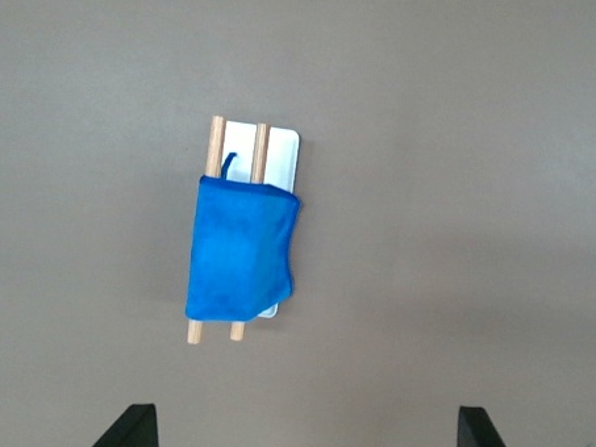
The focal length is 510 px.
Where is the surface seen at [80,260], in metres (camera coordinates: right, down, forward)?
(-0.284, 0.050, 0.692)

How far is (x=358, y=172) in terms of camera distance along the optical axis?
2.126ft

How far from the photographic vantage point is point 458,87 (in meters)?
0.627

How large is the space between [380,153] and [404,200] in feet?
0.220

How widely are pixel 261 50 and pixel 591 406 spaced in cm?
63.9

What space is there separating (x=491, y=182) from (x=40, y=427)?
2.279 ft

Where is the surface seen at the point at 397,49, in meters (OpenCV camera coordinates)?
(0.124, -0.215, 0.629)

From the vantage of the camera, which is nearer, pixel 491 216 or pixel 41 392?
pixel 491 216

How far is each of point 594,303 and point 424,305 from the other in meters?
0.224

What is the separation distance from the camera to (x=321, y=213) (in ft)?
2.157

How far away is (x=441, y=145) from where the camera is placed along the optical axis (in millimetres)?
635

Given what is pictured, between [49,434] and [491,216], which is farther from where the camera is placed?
[49,434]

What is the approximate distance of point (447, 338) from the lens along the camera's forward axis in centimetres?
65.6

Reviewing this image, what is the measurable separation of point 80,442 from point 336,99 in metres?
0.581

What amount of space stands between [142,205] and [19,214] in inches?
6.46

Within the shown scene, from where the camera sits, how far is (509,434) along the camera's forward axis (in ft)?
2.167

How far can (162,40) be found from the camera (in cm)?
65.5

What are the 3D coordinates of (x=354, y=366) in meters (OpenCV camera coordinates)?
(0.076, 0.191, 0.672)

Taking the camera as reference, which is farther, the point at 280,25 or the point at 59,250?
the point at 59,250

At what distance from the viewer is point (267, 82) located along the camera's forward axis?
0.648 meters

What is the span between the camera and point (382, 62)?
0.633 metres
